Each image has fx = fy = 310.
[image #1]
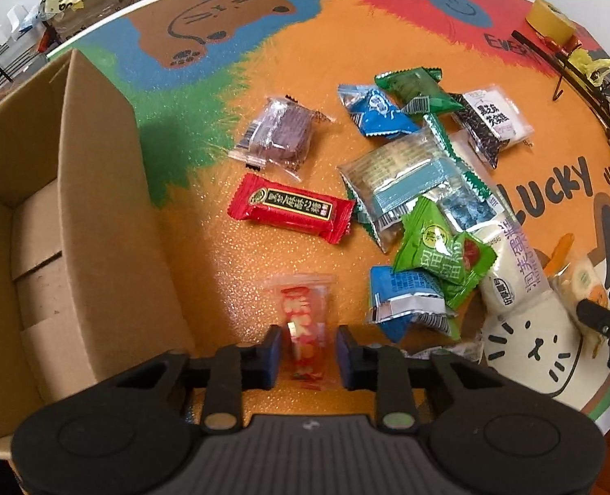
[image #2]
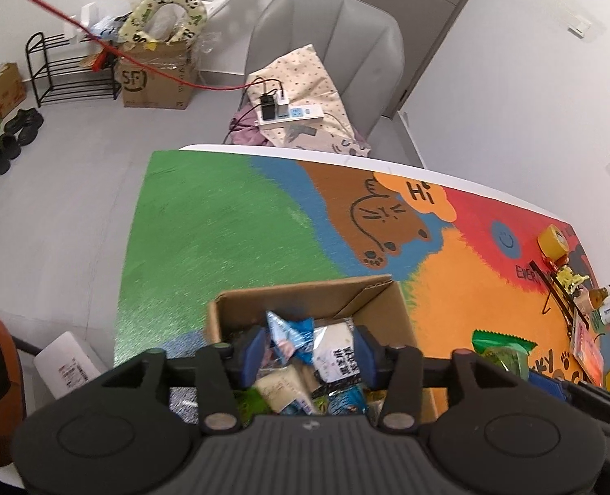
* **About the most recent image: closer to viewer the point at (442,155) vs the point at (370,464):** The point at (370,464)
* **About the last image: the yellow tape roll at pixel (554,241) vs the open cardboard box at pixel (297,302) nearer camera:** The open cardboard box
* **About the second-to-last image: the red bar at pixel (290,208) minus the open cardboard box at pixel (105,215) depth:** 0.060 m
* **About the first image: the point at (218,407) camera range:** 0.064 m
